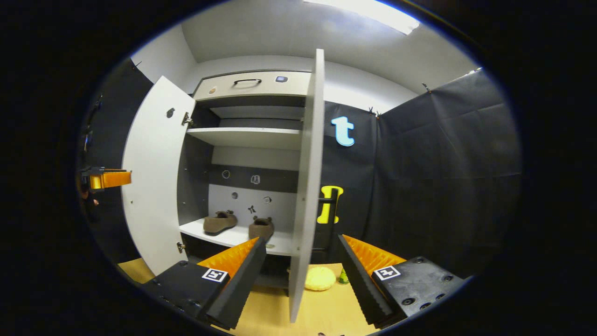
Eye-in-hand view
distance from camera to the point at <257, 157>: 73 cm
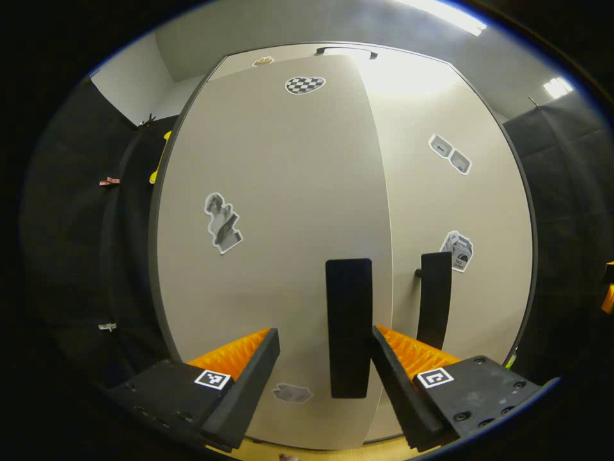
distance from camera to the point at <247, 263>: 17 cm
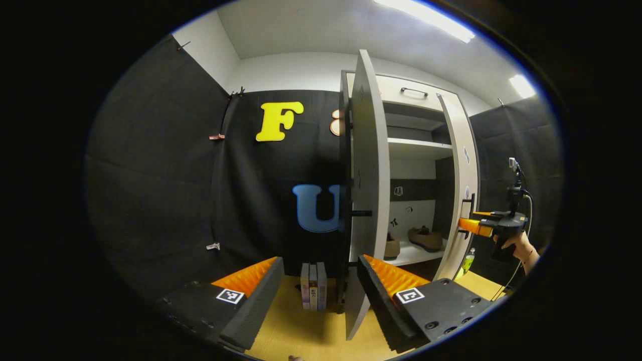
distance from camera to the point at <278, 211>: 89 cm
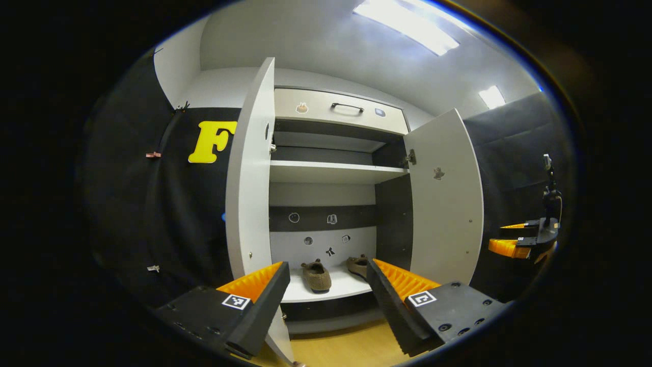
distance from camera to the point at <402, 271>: 10 cm
